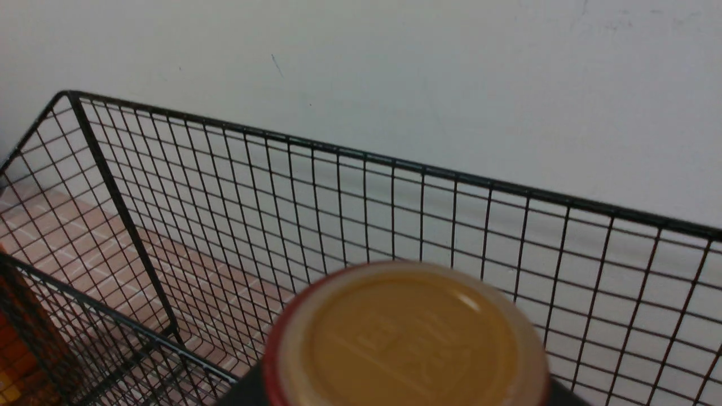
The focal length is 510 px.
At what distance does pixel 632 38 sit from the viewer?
23.7cm

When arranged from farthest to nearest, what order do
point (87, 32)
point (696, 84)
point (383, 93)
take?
1. point (87, 32)
2. point (383, 93)
3. point (696, 84)

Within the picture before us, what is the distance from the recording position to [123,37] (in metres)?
0.428

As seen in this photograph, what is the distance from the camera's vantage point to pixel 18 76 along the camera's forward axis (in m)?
0.562

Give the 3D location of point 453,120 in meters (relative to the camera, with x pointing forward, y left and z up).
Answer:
(0.306, -0.054, 0.052)

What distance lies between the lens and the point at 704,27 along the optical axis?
0.220m

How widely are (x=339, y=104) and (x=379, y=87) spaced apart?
3.5 cm

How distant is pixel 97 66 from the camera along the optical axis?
1.542 ft

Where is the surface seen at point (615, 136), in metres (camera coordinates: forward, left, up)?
(0.264, -0.130, 0.037)

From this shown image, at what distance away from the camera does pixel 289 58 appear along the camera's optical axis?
34.4cm

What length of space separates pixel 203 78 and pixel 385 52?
168 mm

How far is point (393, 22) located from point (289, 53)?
8.3cm

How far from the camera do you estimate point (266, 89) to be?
37.0 cm

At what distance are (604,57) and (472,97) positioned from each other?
0.070m

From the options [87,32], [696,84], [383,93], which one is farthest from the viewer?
[87,32]

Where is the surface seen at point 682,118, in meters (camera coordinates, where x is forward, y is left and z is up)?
(0.243, -0.152, 0.043)

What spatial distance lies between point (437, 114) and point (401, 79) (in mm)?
31

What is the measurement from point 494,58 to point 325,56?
110 millimetres

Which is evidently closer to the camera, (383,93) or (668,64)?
(668,64)

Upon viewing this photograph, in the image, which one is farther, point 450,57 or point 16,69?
point 16,69

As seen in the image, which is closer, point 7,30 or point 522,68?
point 522,68

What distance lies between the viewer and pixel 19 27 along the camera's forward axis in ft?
1.660

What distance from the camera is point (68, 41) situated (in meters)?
0.474
